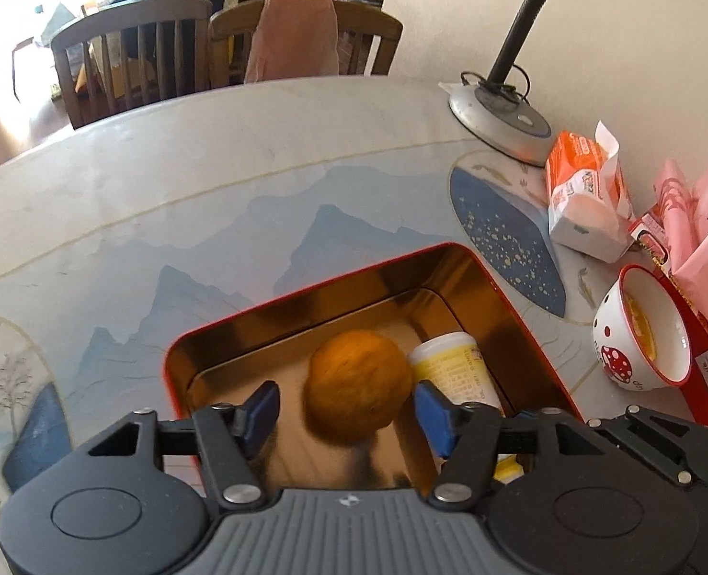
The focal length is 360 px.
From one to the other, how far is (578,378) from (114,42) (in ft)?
5.53

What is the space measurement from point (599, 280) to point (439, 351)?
26.9 centimetres

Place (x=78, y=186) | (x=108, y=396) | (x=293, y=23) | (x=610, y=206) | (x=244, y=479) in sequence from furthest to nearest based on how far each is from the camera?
(x=293, y=23)
(x=610, y=206)
(x=78, y=186)
(x=108, y=396)
(x=244, y=479)

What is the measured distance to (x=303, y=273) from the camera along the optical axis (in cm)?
25.1

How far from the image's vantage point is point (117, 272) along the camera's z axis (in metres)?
0.22

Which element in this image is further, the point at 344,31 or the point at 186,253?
the point at 344,31

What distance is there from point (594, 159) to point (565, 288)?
0.481ft

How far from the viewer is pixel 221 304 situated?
22.5 cm

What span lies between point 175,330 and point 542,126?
51.3 cm

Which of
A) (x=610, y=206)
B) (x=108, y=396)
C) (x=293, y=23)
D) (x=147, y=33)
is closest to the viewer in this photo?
(x=108, y=396)

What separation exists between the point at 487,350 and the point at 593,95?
55.9cm

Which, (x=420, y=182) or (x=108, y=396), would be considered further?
(x=420, y=182)

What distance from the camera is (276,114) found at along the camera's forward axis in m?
0.35

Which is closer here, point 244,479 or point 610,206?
point 244,479

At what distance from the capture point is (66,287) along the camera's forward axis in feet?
0.67

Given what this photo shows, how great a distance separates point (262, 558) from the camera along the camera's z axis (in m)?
0.04

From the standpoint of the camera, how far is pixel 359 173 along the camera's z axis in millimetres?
322

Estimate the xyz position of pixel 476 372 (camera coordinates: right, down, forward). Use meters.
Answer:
(0.064, 0.044, 0.177)

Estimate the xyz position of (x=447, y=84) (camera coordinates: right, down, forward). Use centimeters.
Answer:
(14.6, -31.8, 48.6)

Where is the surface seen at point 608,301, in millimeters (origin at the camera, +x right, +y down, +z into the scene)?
(214, 10, 248)

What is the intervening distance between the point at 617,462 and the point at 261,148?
343mm

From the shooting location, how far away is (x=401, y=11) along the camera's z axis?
733mm

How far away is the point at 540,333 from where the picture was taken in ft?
0.87
